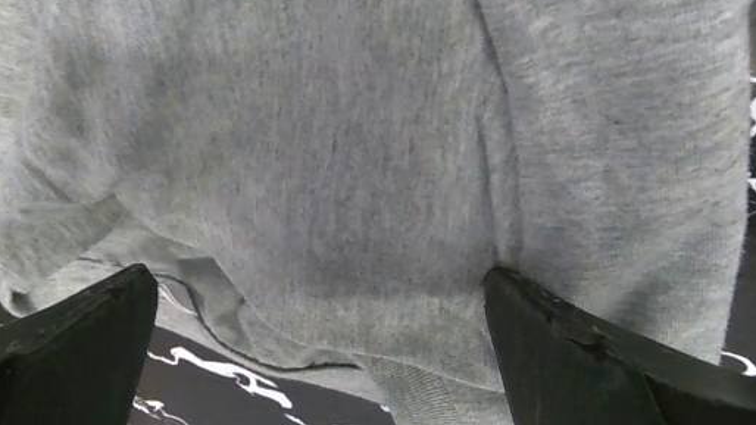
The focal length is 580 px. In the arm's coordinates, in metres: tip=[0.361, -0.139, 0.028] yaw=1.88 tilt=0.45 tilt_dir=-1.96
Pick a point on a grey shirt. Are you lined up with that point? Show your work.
Grey shirt: at (328, 84)
Where the gripper would land: (327, 271)
Error right in the picture ≈ -0.003 m
Error up in the picture ≈ 0.049 m
Picture right, in the arm's axes = (cos(yaw), sin(yaw)) = (cos(1.88), sin(1.88)) = (-0.304, 0.953)
Picture up, in the arm's axes = (-sin(yaw), cos(yaw)) = (-0.953, -0.304)
Move = error right × picture right + error up × picture up = -0.003 × (-0.304, 0.953) + 0.049 × (-0.953, -0.304) = (-0.046, -0.018) m
Goal = tip + move = (0.361, -0.139) + (-0.046, -0.018) = (0.315, -0.157) m
Length of the move = √((-0.046)² + (-0.018)²) = 0.049 m
Lined up (within 0.02 m)? 0.049 ≥ 0.02, so no
